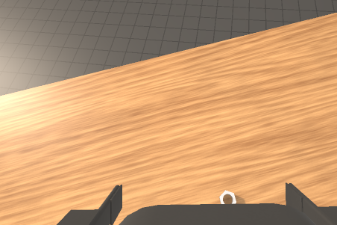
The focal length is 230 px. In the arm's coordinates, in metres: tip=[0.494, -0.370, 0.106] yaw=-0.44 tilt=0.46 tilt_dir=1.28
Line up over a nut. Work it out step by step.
Nut: at (229, 193)
Going straight down, the gripper lands at: (204, 196)
Gap right in the image ≈ 0.016 m
Gap up in the image ≈ 0.001 m
Image right, in the arm's axes = (cos(yaw), sin(yaw)) = (cos(-0.44), sin(-0.44)) = (0.905, -0.426)
Image up, in the arm's axes = (-sin(yaw), cos(yaw)) = (0.426, 0.905)
Move = gap right × image right + gap up × image up = 0.016 × (0.905, -0.426) + 0.001 × (0.426, 0.905) = (0.015, -0.006) m
Target = tip + move = (0.494, -0.370) + (0.015, -0.006) = (0.509, -0.376) m
Distance to move = √(0.015² + (-0.006)²) = 0.016 m
Already lined up (within 0.02 m)? 0.016 < 0.02, so yes
